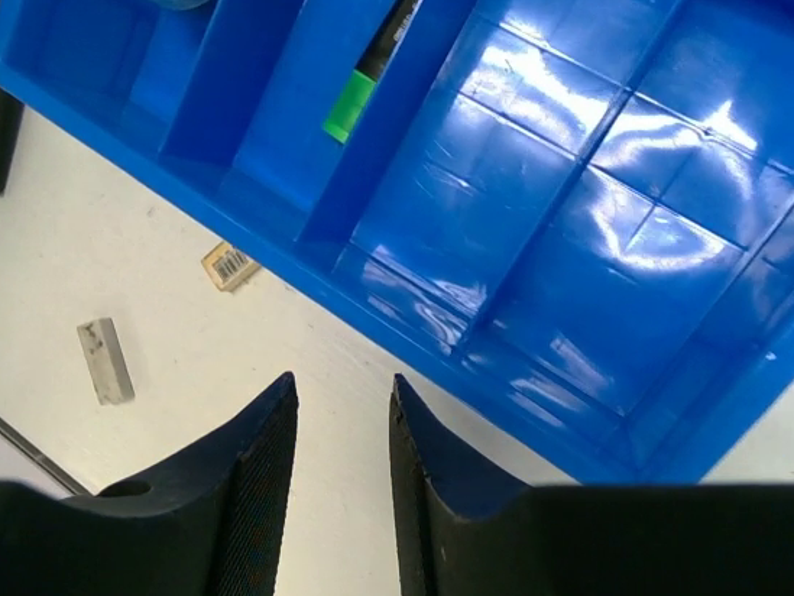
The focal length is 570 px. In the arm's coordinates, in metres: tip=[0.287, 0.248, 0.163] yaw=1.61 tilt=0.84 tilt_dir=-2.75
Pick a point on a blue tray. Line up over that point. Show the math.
Blue tray: at (570, 207)
Where the gripper would land: (413, 350)
Gap right in the image ≈ 0.051 m
Gap up in the image ≈ 0.058 m
Image right, in the arm's axes = (cos(yaw), sin(yaw)) = (cos(1.61), sin(1.61)) = (-0.039, 0.999)
Image up, in the arm's axes = (-sin(yaw), cos(yaw)) = (-0.999, -0.039)
Move = gap right × image right + gap up × image up = 0.051 × (-0.039, 0.999) + 0.058 × (-0.999, -0.039) = (-0.060, 0.049) m
Target = tip + move = (0.287, 0.248) + (-0.060, 0.049) = (0.227, 0.297) m
Length of the move = √((-0.060)² + 0.049²) = 0.077 m
Lined up before moving (within 0.02 m)? 0.077 ≥ 0.02, so no
